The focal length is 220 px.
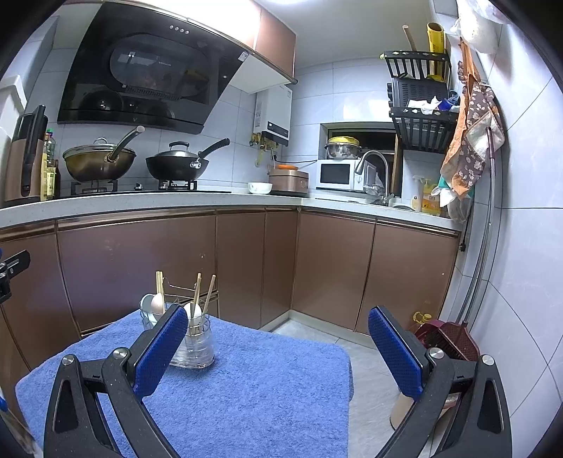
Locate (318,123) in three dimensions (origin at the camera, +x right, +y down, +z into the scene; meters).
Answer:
(0.353, -1.065, 1.655)

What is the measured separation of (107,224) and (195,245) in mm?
327

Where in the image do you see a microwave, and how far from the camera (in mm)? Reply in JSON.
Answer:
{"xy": [338, 174], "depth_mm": 1604}

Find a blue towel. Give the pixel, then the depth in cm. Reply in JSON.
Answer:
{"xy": [246, 388], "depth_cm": 34.5}

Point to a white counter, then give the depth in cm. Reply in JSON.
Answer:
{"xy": [141, 203], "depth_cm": 52.8}

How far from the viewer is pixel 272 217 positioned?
106.9 cm

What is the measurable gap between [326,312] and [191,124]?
4.595 ft

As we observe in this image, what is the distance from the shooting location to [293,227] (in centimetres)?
124.9

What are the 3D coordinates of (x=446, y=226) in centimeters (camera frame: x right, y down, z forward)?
(78.4, -8.9, 78.5)

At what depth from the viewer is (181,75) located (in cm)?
72.0

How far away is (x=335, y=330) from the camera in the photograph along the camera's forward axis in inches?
48.40

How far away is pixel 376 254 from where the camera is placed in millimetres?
1035

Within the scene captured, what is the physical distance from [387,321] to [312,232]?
115.6cm

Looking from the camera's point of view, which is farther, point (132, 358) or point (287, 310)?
point (287, 310)

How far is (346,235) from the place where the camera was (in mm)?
1117

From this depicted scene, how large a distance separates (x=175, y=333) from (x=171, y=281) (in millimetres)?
656

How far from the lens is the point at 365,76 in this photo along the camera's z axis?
1328mm

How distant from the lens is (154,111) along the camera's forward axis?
2.780 ft

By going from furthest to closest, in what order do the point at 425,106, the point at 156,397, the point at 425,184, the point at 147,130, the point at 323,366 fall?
the point at 425,184, the point at 147,130, the point at 425,106, the point at 323,366, the point at 156,397

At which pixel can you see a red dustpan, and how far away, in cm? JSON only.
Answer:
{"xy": [447, 342], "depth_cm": 55.8}

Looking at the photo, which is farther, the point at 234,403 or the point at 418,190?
the point at 418,190
